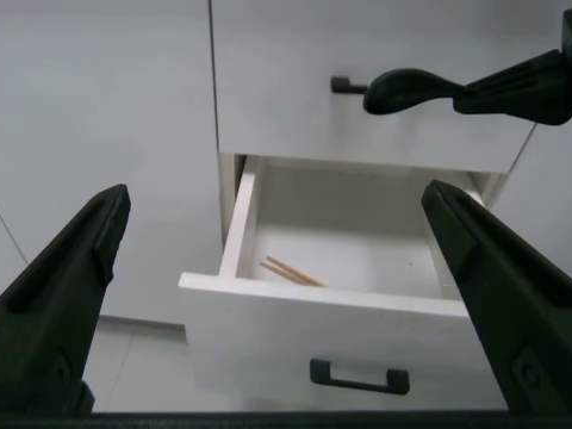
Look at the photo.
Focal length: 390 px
| the point at (497, 62) depth from viewpoint (centimetres) | 43.5 |
| the point at (356, 404) range from camera (centimetres) | 46.5 |
| the point at (244, 29) z distance from camera (centimetres) | 41.5 |
